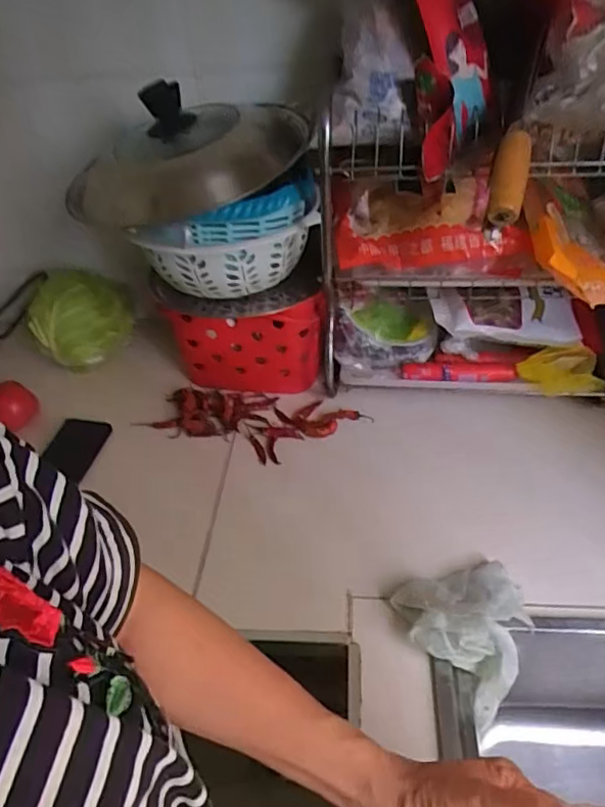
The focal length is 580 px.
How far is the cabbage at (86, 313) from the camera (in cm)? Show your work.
Opposite edges: (26, 319), (134, 319)
Actual span ≈ 18.5 cm
Apparent span = 134 - 26 = 108 px
Depth = focal length × actual span / apparent span = 580 × 18.5 / 108 = 99.4 cm
